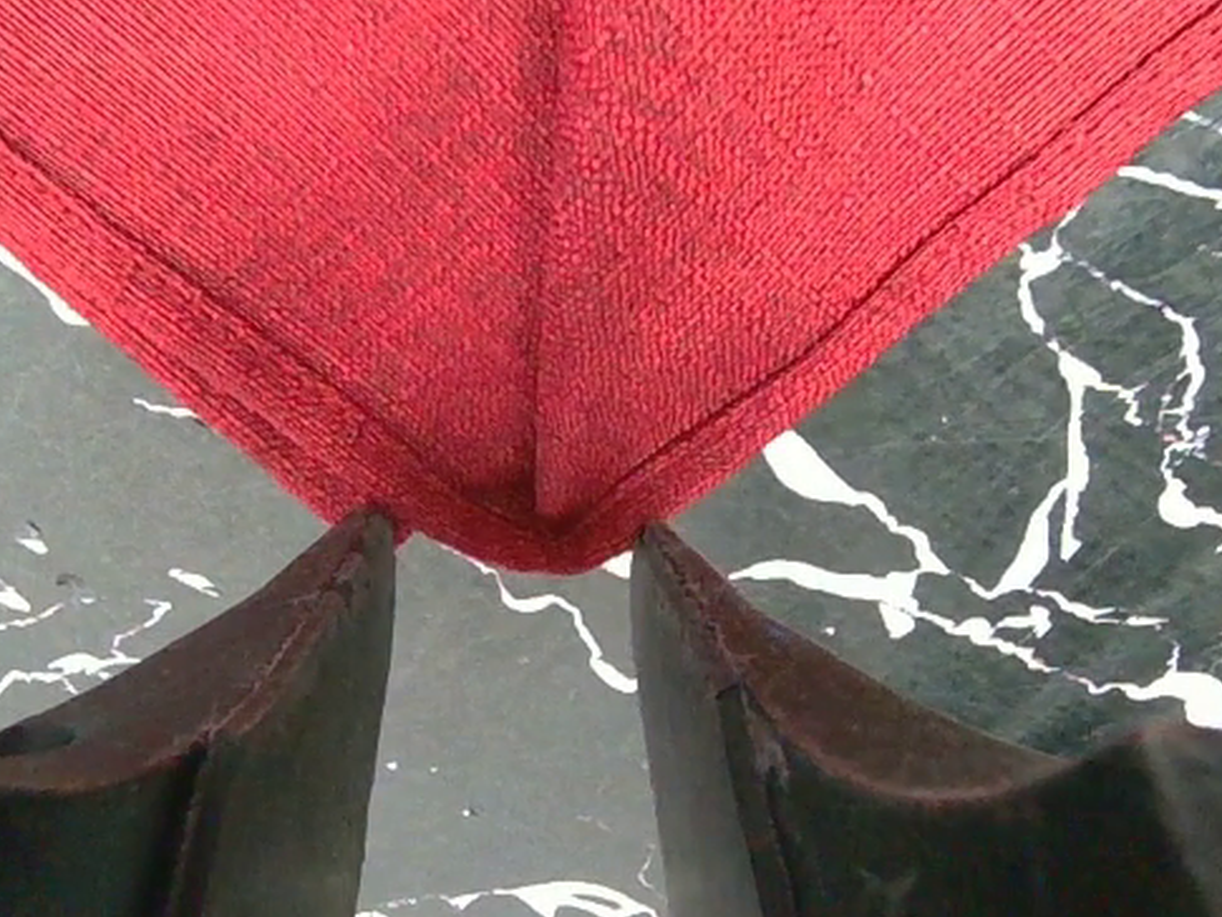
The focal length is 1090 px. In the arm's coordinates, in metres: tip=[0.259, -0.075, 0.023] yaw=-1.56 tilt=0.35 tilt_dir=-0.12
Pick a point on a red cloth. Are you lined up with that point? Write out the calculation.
Red cloth: at (502, 109)
Going straight down, the gripper lands at: (506, 532)
Error right in the picture ≈ 0.000 m
Error up in the picture ≈ 0.057 m
Picture right, in the arm's axes = (cos(yaw), sin(yaw)) = (cos(-1.56), sin(-1.56)) = (0.011, -1.000)
Picture up, in the arm's axes = (-sin(yaw), cos(yaw)) = (1.000, 0.011)
Move = error right × picture right + error up × picture up = 0.000 × (0.011, -1.000) + 0.057 × (1.000, 0.011) = (0.057, 0.001) m
New position = tip + move = (0.259, -0.075) + (0.057, 0.001) = (0.316, -0.074) m
Length of the move = √(0.057² + 0.001²) = 0.057 m
Lined up (within 0.02 m)? 0.057 ≥ 0.02, so no
